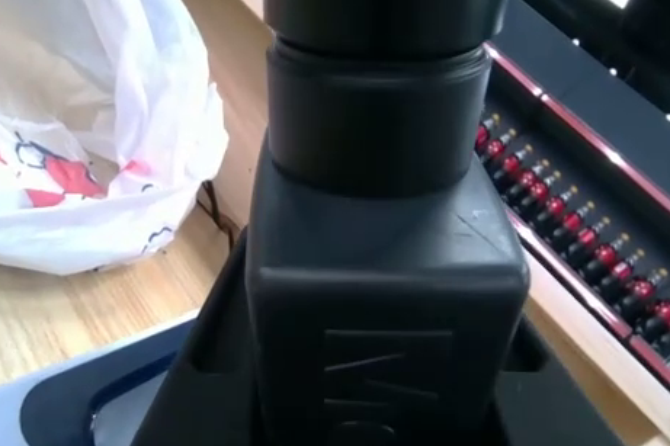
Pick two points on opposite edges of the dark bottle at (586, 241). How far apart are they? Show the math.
Actual size: about 22.1 cm
Edges: (570, 264), (606, 216)
Apparent size = sqrt((606 - 570)^2 + (264 - 216)^2) = 60 px
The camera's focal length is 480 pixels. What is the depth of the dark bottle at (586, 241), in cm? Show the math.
Distance from the camera = focal length * actual size / apparent size = 480 * 22.1 / 60 = 176.8 cm
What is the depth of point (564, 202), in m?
1.730
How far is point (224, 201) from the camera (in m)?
0.508
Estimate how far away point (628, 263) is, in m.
1.648
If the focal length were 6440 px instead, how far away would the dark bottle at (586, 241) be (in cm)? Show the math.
Distance from the camera = focal length * actual size / apparent size = 6440 * 22.1 / 60 = 2372.1 cm
